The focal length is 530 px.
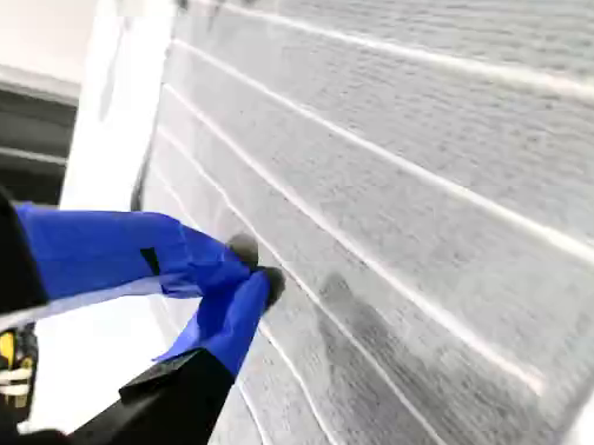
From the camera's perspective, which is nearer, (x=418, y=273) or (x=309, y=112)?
(x=418, y=273)

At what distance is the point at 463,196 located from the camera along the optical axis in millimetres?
118

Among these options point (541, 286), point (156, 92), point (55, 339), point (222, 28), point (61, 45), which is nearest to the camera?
point (541, 286)

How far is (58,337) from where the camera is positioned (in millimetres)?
642

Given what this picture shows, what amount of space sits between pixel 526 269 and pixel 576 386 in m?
0.023

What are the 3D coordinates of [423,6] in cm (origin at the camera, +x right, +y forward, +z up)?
(3.3, 13.7, 5.5)

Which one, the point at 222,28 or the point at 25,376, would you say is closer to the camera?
the point at 222,28

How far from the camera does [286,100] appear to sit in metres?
0.193

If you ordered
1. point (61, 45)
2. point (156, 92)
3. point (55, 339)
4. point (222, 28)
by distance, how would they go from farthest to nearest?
point (61, 45), point (55, 339), point (156, 92), point (222, 28)

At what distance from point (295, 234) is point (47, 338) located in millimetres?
652

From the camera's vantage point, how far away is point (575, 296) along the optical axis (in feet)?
0.309

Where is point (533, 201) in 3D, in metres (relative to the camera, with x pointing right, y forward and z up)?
(0.046, 0.104, 0.004)

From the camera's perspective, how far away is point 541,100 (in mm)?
105

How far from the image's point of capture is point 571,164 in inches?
3.87

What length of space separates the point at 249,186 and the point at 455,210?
10.1 cm

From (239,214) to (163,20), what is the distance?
211mm

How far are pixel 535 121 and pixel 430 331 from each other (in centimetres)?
5.0

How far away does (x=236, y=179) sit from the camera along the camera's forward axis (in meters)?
0.214

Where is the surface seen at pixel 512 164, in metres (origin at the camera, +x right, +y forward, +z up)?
(0.044, 0.109, 0.012)

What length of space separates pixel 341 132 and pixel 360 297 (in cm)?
5.1

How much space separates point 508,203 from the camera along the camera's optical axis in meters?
0.108

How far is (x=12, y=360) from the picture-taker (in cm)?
76.8

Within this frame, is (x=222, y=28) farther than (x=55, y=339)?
No
